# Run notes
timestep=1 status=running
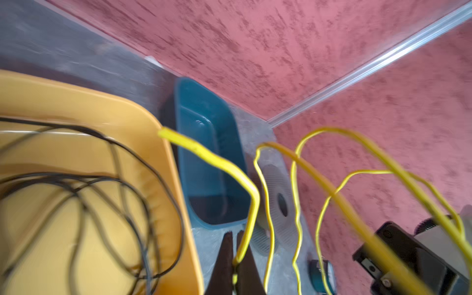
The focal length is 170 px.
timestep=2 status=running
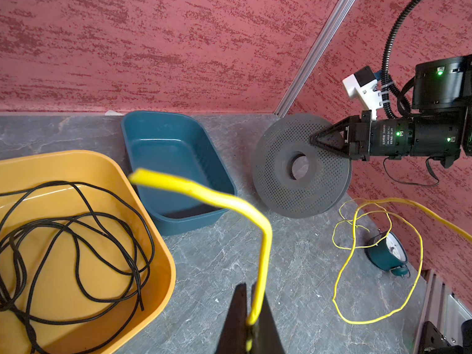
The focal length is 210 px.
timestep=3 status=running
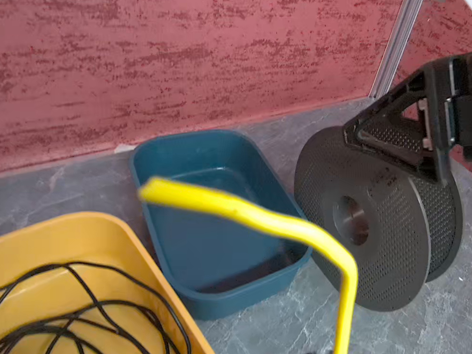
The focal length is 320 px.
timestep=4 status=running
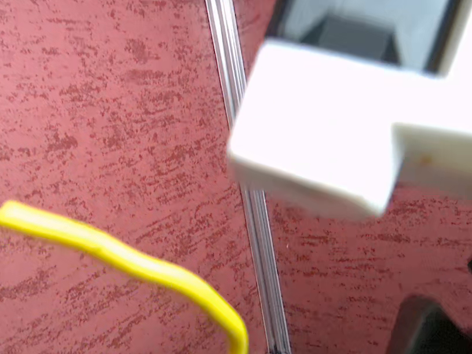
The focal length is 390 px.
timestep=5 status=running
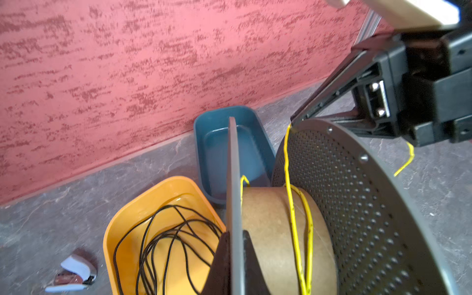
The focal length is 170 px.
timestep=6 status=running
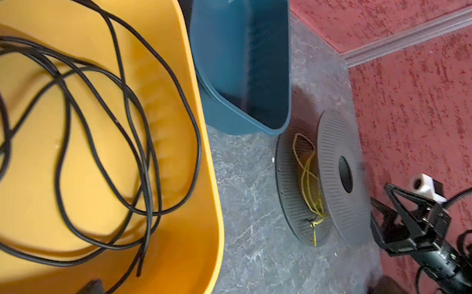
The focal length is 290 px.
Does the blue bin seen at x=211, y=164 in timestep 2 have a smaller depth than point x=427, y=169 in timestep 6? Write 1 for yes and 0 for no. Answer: 1
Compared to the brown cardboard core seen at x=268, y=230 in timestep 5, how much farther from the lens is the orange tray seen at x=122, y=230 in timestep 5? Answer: roughly 19.0 cm
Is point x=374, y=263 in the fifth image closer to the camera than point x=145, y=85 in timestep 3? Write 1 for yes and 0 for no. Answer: 1
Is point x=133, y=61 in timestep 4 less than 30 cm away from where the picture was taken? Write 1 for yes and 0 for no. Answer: 0
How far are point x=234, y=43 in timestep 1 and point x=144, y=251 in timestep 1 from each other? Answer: roughly 40.4 cm
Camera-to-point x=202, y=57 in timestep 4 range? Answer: roughly 70.5 cm
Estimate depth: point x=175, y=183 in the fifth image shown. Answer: roughly 33.0 cm
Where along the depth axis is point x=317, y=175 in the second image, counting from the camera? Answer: roughly 38.4 cm
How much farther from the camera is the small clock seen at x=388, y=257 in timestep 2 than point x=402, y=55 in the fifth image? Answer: 38.2 cm
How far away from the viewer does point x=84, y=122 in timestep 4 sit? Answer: roughly 50.4 cm
